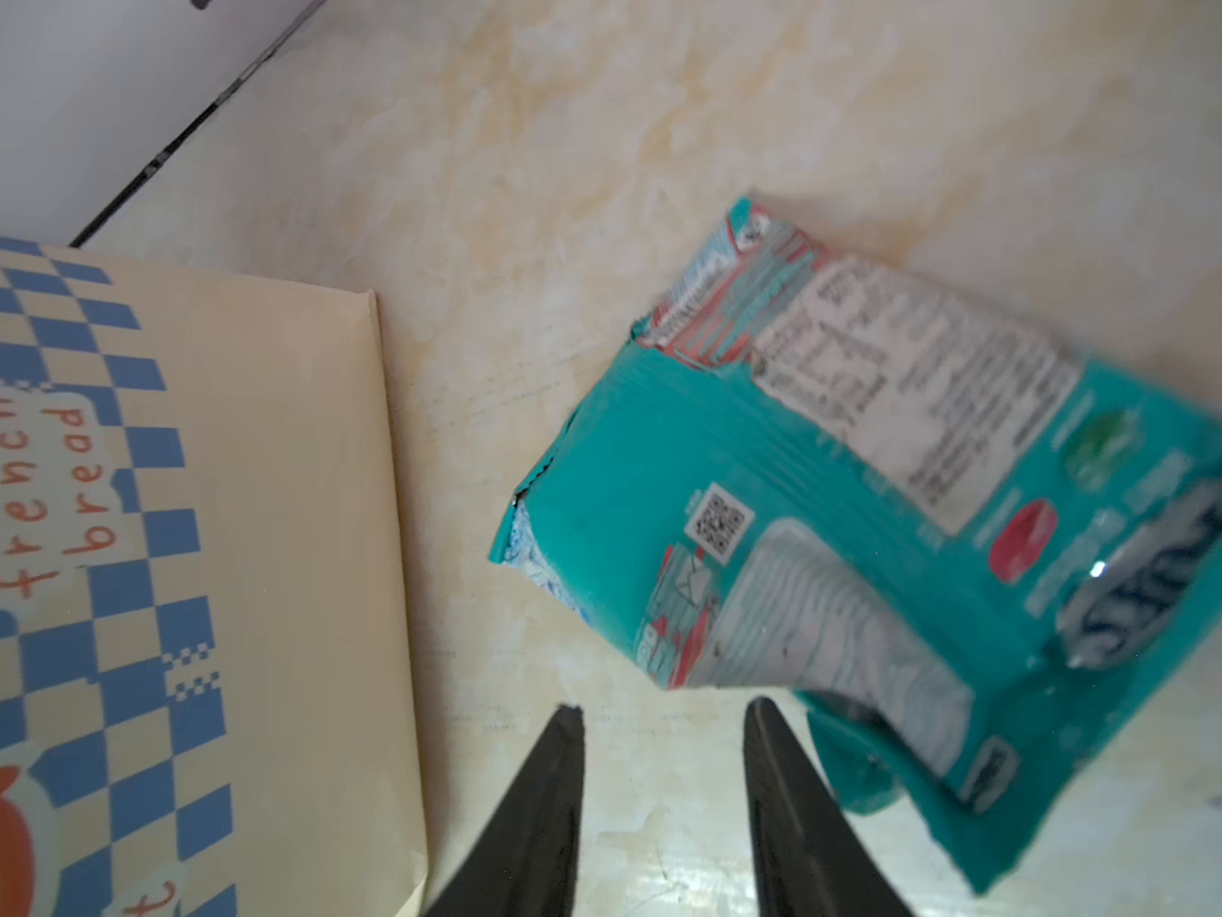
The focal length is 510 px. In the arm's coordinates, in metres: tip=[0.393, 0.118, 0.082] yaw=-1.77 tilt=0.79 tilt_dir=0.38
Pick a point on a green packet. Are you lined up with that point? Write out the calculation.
Green packet: pixel (853, 498)
Where the gripper would land if lowered vertically: (717, 700)
Offset right in the picture: about 0.029 m
Offset up in the picture: about 0.042 m
Picture right, in the arm's axes = (cos(yaw), sin(yaw)) = (cos(-1.77), sin(-1.77)) = (-0.198, -0.980)
Picture up, in the arm's axes = (-sin(yaw), cos(yaw)) = (0.980, -0.198)
Move = offset right * picture right + offset up * picture up = 0.029 * (-0.198, -0.980) + 0.042 * (0.980, -0.198) = (0.035, -0.037) m
Target = tip + move = (0.393, 0.118) + (0.035, -0.037) = (0.428, 0.081) m
Distance to move = sqrt(0.035^2 + (-0.037)^2) = 0.051 m
Lined up (within 0.02 m)? 0.051 >= 0.02, so no
